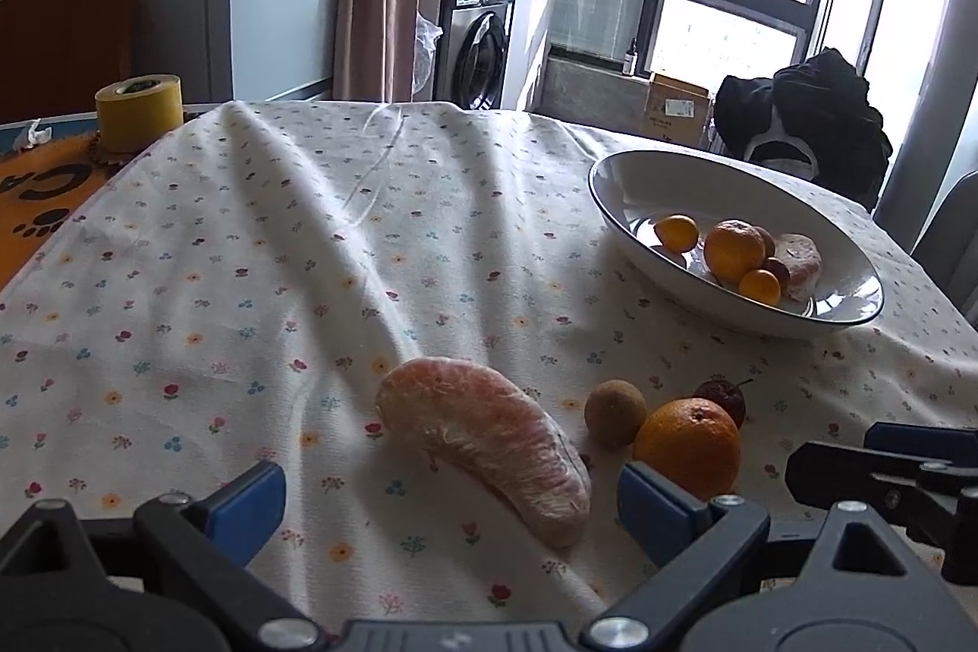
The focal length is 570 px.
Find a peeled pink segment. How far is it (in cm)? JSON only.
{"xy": [453, 408], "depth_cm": 19.9}
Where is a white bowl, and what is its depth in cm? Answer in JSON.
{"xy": [639, 189], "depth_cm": 36.6}
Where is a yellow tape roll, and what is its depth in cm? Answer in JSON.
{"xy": [137, 110], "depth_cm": 38.9}
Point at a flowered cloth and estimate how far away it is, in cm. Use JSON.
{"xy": [221, 312], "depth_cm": 25.3}
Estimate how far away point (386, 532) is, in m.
0.179
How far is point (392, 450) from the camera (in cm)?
20.6
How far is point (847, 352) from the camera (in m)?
0.282
